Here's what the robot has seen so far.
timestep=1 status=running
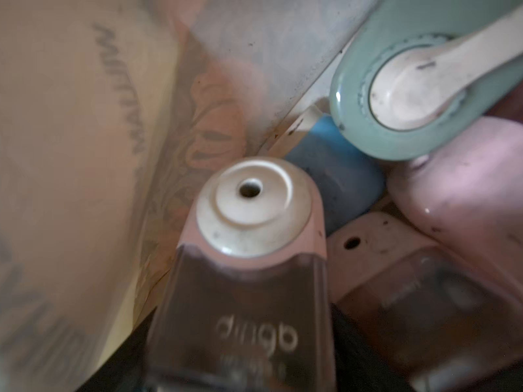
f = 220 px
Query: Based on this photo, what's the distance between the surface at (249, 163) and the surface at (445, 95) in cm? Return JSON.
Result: {"value_cm": 6.9}
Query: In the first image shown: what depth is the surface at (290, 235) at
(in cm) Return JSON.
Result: {"value_cm": 7.9}
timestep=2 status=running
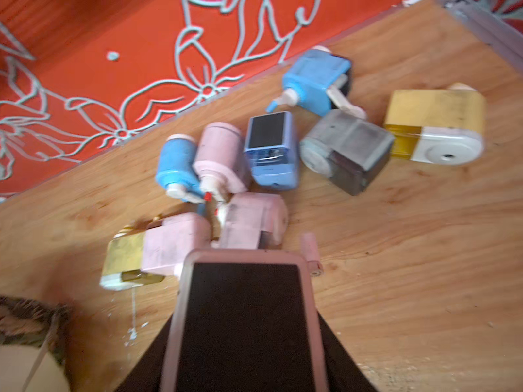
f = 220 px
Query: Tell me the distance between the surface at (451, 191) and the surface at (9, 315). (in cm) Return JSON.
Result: {"value_cm": 56.7}
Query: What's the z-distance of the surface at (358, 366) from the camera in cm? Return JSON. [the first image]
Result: {"value_cm": 7.2}
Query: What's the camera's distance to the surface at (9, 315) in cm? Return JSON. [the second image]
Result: {"value_cm": 27.7}
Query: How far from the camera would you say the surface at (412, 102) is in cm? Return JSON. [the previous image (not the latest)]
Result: {"value_cm": 8.0}
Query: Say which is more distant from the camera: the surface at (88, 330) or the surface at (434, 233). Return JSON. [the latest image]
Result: {"value": "surface at (88, 330)"}
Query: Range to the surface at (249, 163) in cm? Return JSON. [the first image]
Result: {"value_cm": 9.5}
